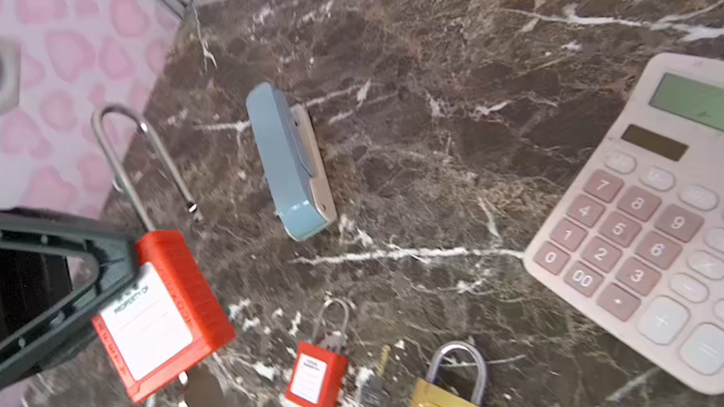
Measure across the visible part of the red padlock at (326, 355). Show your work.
Actual span ≈ 4.3 cm
Opposite edges: (298, 347), (348, 362)
Apparent span = sqrt((348 - 298)^2 + (362 - 347)^2) = 52 px
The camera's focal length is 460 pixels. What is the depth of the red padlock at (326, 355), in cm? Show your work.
Distance = focal length * actual span / apparent span = 460 * 4.3 / 52 = 38.0 cm
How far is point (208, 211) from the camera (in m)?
0.549
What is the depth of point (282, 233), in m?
0.464
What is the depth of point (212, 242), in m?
0.525
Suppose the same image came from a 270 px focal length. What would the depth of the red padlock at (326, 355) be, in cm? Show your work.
Distance = focal length * actual span / apparent span = 270 * 4.3 / 52 = 22.3 cm
